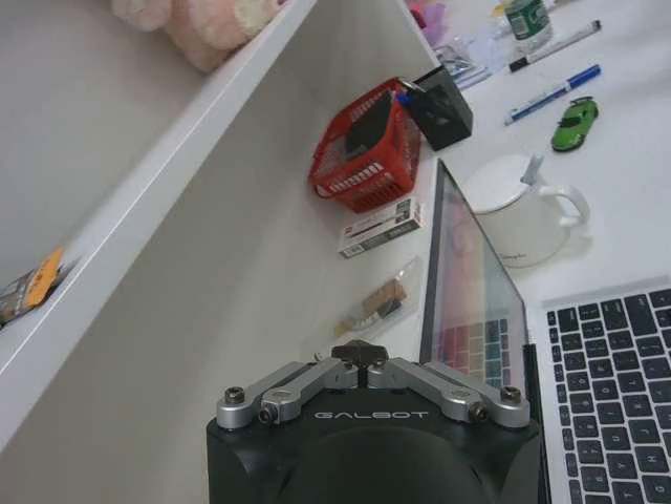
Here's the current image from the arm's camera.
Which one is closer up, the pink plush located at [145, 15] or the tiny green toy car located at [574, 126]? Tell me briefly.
The pink plush.
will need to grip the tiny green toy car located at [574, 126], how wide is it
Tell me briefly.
Close to 38 millimeters.
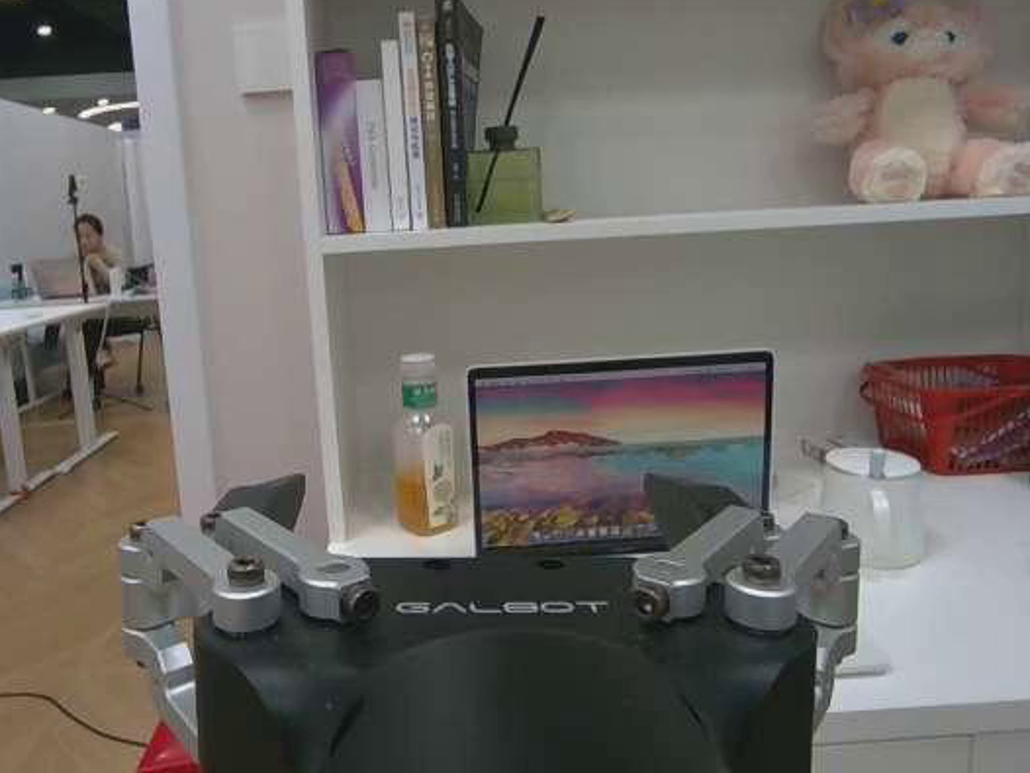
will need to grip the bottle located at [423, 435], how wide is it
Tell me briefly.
Close to 64 millimeters.
